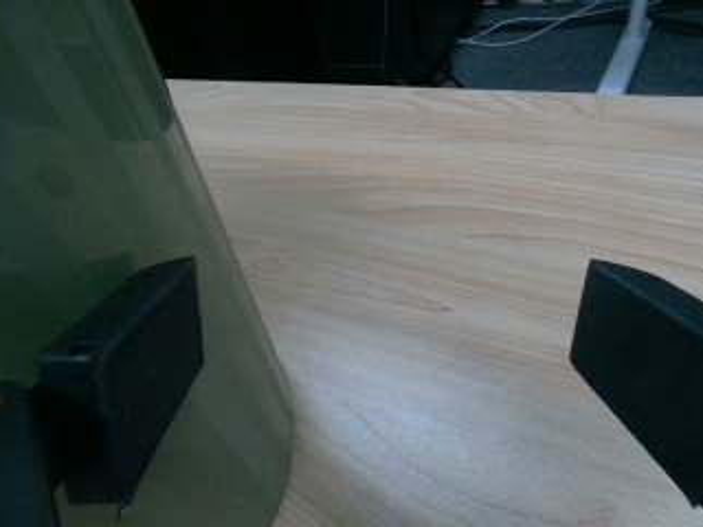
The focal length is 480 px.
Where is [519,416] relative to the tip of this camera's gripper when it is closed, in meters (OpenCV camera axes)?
(0.056, 0.050, 0.064)

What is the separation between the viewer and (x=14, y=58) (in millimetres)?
64

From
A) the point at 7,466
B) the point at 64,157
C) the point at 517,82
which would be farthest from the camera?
the point at 517,82

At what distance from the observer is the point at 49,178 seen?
7.1 cm

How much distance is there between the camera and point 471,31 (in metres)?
1.81

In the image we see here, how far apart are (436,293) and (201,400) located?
135 mm

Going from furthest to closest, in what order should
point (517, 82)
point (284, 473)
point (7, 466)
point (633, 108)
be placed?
point (517, 82) > point (633, 108) > point (284, 473) > point (7, 466)

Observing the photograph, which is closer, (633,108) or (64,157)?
(64,157)

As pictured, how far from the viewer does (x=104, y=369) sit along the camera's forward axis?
2.45 inches

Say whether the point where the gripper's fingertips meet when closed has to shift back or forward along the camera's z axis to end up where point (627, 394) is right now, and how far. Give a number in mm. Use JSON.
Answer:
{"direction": "back", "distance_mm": 28}

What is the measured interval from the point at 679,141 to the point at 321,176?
0.20 m

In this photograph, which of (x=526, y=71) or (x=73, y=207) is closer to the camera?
(x=73, y=207)

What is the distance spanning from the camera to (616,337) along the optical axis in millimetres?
88

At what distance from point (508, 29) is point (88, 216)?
1983 millimetres

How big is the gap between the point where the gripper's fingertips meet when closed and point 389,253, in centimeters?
13.7

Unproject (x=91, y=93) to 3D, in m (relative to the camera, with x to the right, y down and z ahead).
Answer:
(-0.041, -0.027, 0.075)

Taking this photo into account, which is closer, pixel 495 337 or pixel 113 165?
pixel 113 165

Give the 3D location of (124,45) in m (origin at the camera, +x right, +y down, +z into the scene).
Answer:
(-0.039, -0.038, 0.081)

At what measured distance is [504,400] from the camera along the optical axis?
0.18m

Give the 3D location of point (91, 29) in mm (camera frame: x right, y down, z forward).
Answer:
(-41, -37, 74)

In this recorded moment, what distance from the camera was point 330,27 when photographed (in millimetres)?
1361

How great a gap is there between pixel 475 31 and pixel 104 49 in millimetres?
1987

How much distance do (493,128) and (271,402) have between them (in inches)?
8.91

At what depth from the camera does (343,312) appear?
8.99 inches

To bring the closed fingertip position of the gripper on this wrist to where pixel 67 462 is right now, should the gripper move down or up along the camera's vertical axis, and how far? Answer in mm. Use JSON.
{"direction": "down", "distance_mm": 21}

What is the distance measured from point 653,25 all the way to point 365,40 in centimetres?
96.6

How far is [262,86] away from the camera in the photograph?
42.8 cm
